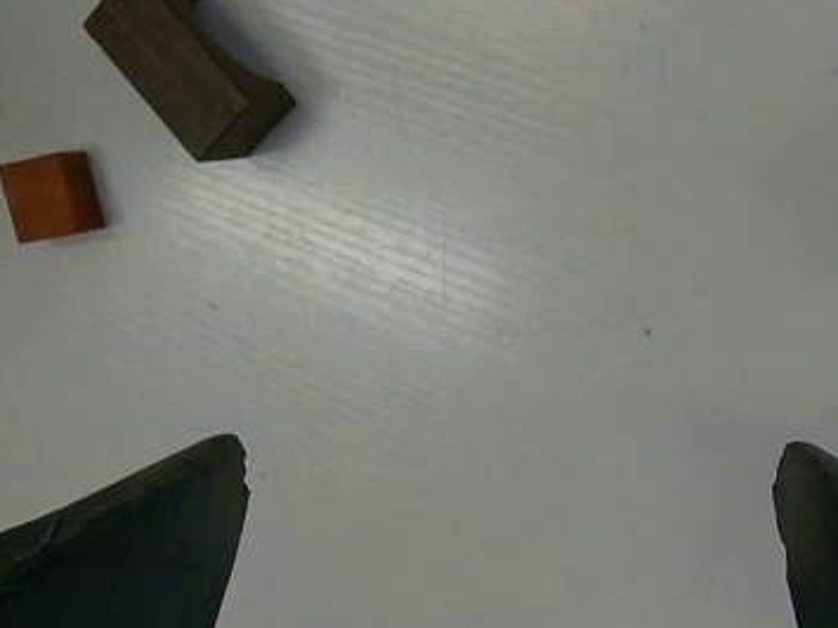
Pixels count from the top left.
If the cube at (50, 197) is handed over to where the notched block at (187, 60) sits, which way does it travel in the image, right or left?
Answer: right
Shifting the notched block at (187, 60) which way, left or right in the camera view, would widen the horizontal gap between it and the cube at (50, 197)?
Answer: right
